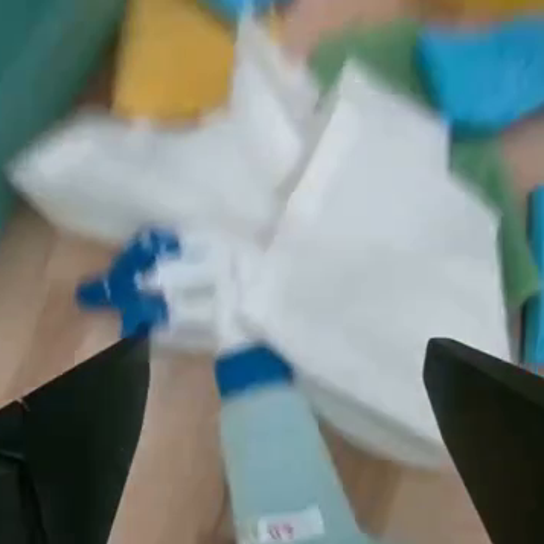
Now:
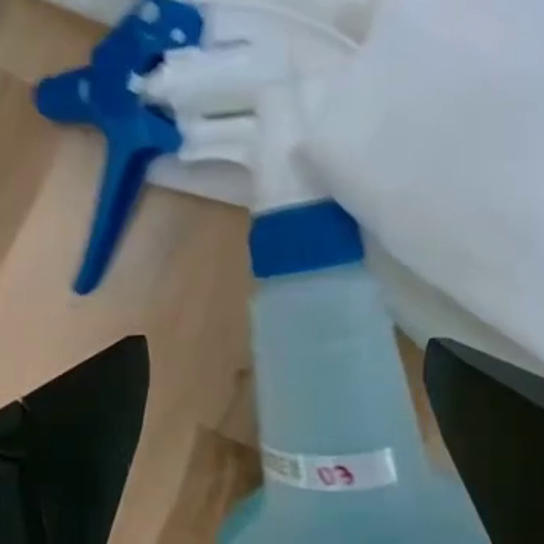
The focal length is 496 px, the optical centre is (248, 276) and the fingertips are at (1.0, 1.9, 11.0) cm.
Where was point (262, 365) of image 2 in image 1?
[229, 461]
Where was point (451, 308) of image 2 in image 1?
[355, 403]
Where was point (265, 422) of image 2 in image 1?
[234, 503]
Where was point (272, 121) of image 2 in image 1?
[224, 298]
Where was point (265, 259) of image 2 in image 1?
[225, 382]
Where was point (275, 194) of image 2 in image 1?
[228, 344]
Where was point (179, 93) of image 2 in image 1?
[165, 285]
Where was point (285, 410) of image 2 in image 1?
[246, 485]
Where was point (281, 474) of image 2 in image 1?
[247, 539]
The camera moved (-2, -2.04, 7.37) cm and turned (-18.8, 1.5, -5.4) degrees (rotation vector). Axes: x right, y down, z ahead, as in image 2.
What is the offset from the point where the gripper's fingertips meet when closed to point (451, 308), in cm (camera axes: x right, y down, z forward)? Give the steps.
Match in image 1: (355, 403)
Lens distortion: small
Corrected for the turn = (355, 403) rotated by (18.8, -1.5, 5.4) degrees = (334, 246)
Disparity in x = 334 - 451 = -117 px
Pixels from centre = 334 - 248 = 86 px
Depth = (focal length * move right - pixels from centre * move ahead) / disparity = (496 * (-2) - 86 * 7.37) / (-117) = (-992 - 633.82) / (-117) = -1625.82 / (-117) = 13.9 cm
Right of the camera = (x - centre x) * depth / focal length = (451 - 248) * 13.9 / 496 = 5.7 cm
Down from the camera = (y - centre y) * depth / focal length = (308 - 276) * 13.9 / 496 = 0.9 cm
Offset = (right, down, depth) - fingertips = (5.7, 0.9, 13.9) - (1.0, 1.9, 11.0) = (4.7, -1.0, 2.9) cm
Between the fingers? no
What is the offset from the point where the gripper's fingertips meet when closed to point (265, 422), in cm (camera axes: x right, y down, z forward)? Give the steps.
Match in image 1: (234, 503)
Lens distortion: small
Corrected for the turn = (234, 503) rotated by (18.8, -1.5, 5.4) degrees = (210, 324)
Disparity in y = 324 - 422 = -98 px
Pixels from centre = 324 - 276 = 48 px
Depth = (focal length * move down - pixels from centre * move ahead) / disparity = (496 * (-2.04) - 48 * 7.37) / (-98) = (-1011.84 - 353.76) / (-98) = -1365.6 / (-98) = 13.9 cm
Right of the camera = (x - centre x) * depth / focal length = (265 - 248) * 13.9 / 496 = 0.5 cm
Down from the camera = (y - centre y) * depth / focal length = (422 - 276) * 13.9 / 496 = 4.1 cm
Offset = (right, down, depth) - fingertips = (0.5, 4.1, 13.9) - (1.0, 1.9, 11.0) = (-0.5, 2.2, 2.9) cm
Between the fingers? no
